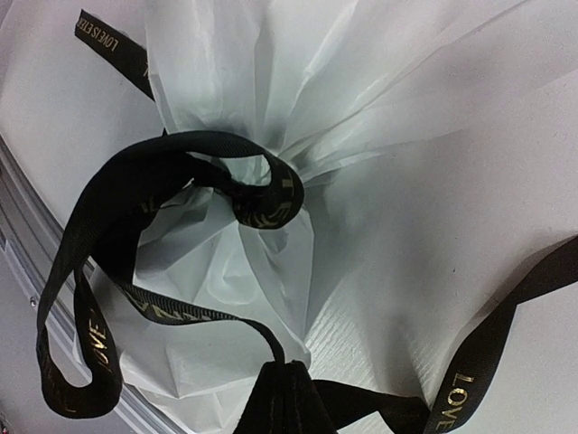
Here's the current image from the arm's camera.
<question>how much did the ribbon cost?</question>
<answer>can't tell from the photo</answer>
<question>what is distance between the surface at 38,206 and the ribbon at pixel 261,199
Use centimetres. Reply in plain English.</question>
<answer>Just about 26.9 cm.</answer>
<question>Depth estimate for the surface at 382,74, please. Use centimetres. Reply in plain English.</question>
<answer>Estimated at 13.1 cm.</answer>
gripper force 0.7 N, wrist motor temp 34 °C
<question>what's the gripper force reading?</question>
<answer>0.7 N</answer>
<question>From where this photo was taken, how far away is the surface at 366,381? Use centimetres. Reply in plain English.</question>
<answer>That's 15.4 cm.</answer>
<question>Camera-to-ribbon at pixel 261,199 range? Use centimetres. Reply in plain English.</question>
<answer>It's 10.2 cm away.</answer>
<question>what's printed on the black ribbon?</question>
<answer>gold lettering, including the word LOVE</answer>
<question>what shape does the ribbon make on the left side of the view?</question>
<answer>a curved loop</answer>
